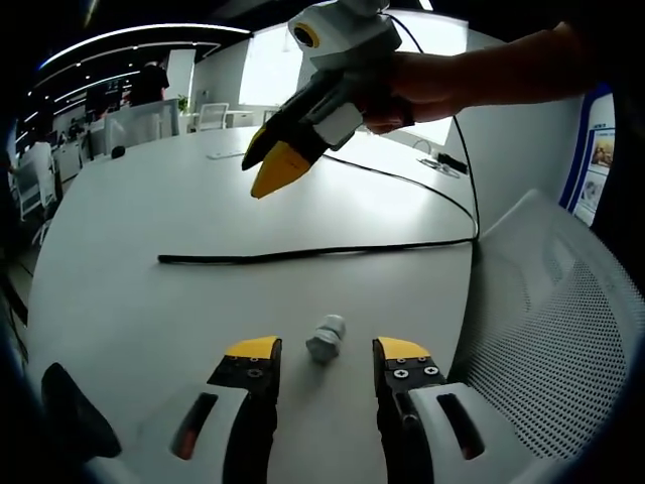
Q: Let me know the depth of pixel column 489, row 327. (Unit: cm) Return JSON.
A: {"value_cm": 17.1}
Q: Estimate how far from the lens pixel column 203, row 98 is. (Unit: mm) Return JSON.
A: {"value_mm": 4396}
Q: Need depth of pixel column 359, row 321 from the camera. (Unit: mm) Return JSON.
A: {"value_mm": 167}
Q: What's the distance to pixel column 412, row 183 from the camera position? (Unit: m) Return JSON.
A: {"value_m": 0.575}
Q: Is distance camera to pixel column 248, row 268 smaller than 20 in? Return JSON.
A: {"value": true}
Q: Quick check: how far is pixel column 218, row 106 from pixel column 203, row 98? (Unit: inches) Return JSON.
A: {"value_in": 137.1}
